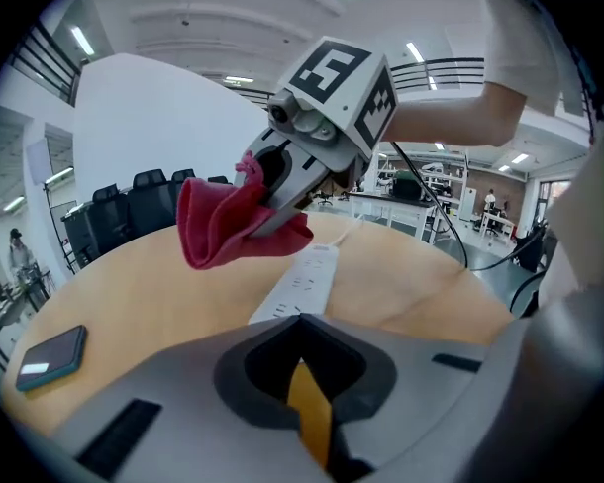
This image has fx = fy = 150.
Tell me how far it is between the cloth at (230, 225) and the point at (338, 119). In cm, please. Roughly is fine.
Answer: Around 13 centimeters.
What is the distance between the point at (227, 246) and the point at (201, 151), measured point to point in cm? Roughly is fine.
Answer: Best guess: 270 centimeters.
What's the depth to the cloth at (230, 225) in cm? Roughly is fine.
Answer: I'd estimate 13 centimeters.
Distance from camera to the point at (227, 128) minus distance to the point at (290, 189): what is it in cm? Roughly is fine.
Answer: About 186 centimeters further away.
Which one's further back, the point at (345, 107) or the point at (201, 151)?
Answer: The point at (201, 151), I'd say.
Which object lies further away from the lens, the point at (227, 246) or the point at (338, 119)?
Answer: It's the point at (227, 246).
